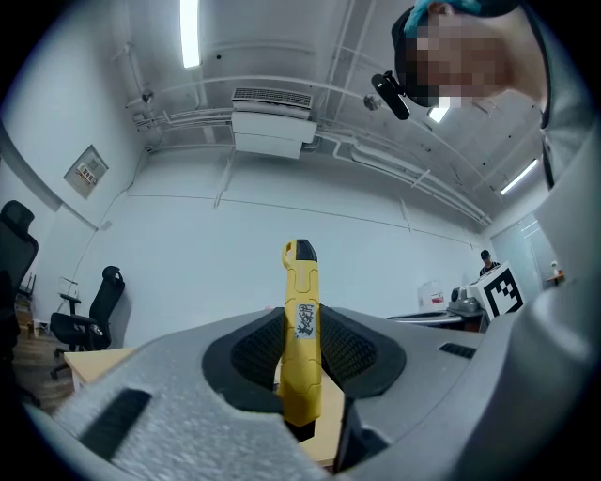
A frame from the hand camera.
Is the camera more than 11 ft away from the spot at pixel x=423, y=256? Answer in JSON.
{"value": false}
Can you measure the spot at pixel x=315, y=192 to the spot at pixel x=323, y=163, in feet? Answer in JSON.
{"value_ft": 2}
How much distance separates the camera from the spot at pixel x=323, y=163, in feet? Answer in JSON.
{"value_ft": 7}
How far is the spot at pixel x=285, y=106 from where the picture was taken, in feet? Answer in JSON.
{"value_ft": 4}
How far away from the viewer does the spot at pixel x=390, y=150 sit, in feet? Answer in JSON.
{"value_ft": 6}
